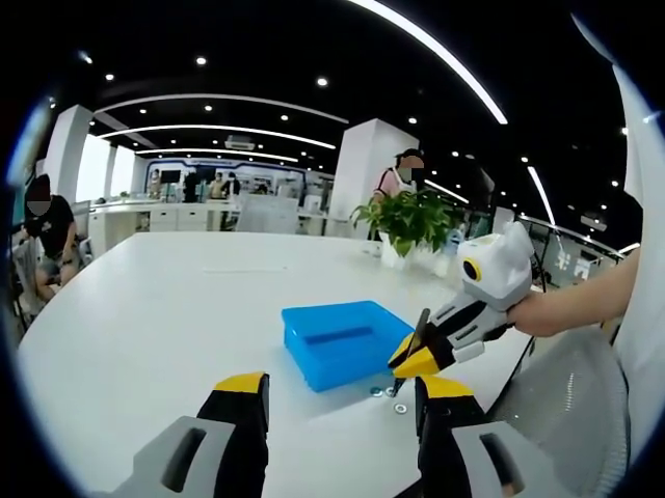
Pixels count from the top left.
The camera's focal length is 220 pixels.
**Question:** Would you say the point at (290,386) sits under 0.49 m away from the camera? True or false?
**Answer:** True.

**Question:** Depth of the point at (402,212) from the viewer?
**Answer:** 0.74 m.

**Question:** Depth to the point at (304,145), please.
**Answer:** 4.44 m.

**Question:** Estimate the camera's range to the point at (225,324).
**Answer:** 0.32 m.

**Question:** distance from camera to the point at (410,272)?
**Answer:** 0.85 m.

**Question:** Is the point at (205,190) or is the point at (418,144) the farther one from the camera?
**Answer:** The point at (205,190).

